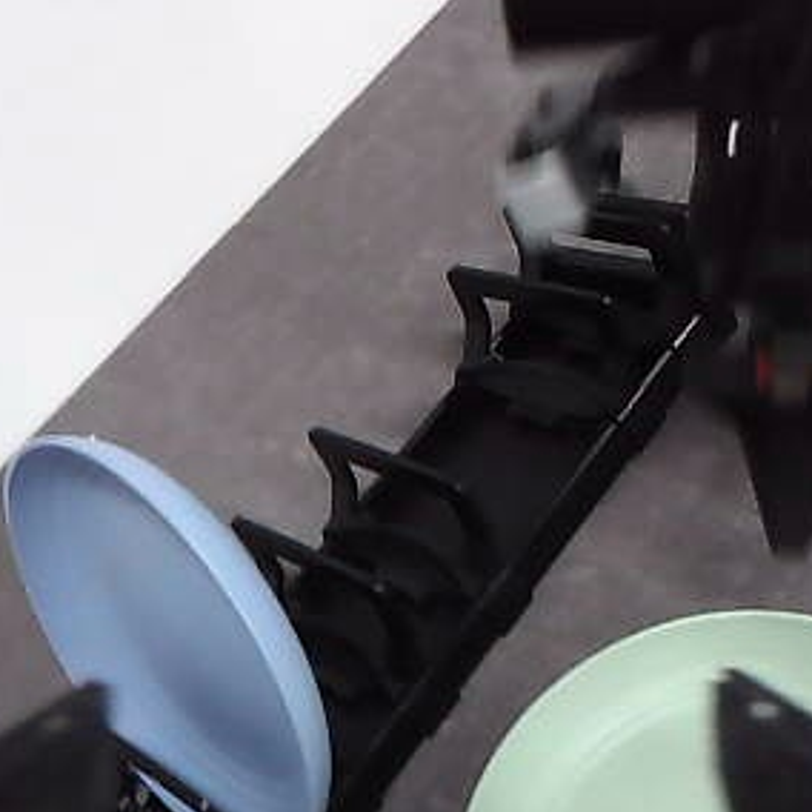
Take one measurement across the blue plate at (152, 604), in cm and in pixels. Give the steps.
Real size ≈ 18.3 cm
Edges: (17, 455), (325, 801)
Size in the image = √((325 - 17)² + (801 - 455)²) = 463 px
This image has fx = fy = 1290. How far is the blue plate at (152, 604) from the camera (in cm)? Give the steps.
Distance from the camera = focal length × real size / size in the image = 1290 × 18.3 / 463 = 51.0 cm
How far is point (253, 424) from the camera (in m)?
0.767
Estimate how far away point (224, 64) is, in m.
0.900
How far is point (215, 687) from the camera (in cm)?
54.5
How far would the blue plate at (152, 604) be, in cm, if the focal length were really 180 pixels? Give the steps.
Distance from the camera = focal length × real size / size in the image = 180 × 18.3 / 463 = 7.1 cm
